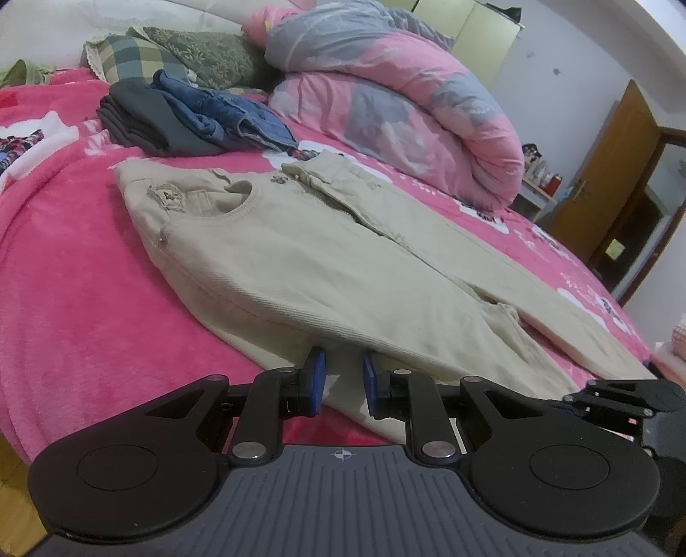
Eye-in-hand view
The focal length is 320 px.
In this picture, how far from the camera is the folded dark garment at column 142, row 124 (meters)? Just the number.
0.253
What is the true 3D distance from the folded dark garment at column 142, row 124 to the pink blanket at column 77, row 300 (meters)? Just the number.
0.225
So how far is pixel column 170, row 164 from pixel column 121, row 119 (meters)? Just the number.
0.105
Please tell me the depth of the pink blanket at column 77, row 300 as seen from the camera. Use meters. Just the number.
0.125
Work out whether pixel column 347, row 46 or pixel column 549, row 192 is the more distant one.
pixel column 549, row 192
Could you estimate how far pixel column 170, row 164 is from the camera (meters)? Just the number.
0.254
